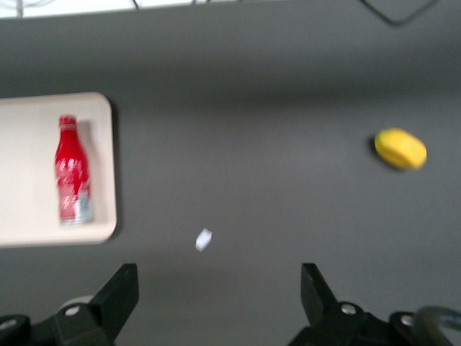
**Question:** If the camera panned right, would the tray at (29, 131)'s distance from the centre of the view grow?
**Answer:** yes

**Question:** To slide the tray at (29, 131) away from the centre of the photo, which side of it should I push, right or left?
**Answer:** right

